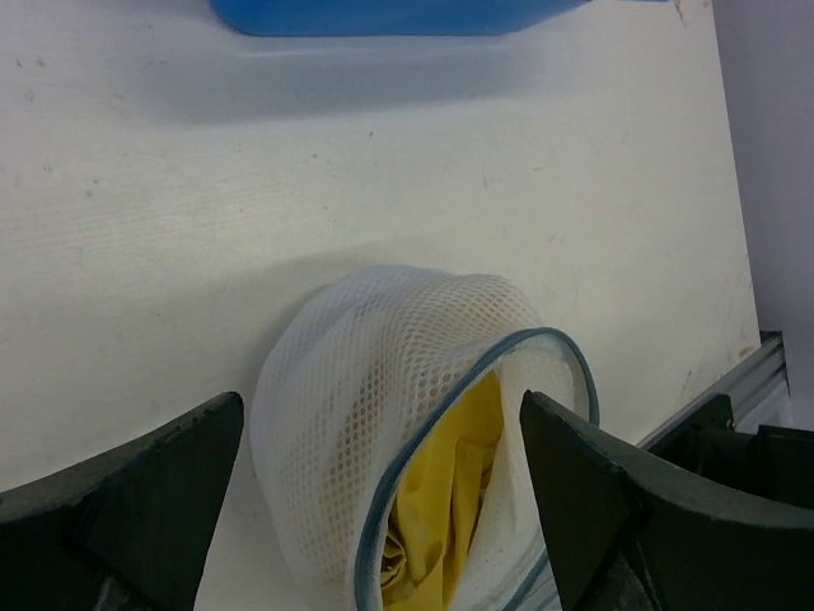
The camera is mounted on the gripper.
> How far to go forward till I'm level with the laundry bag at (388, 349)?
3.8 cm.
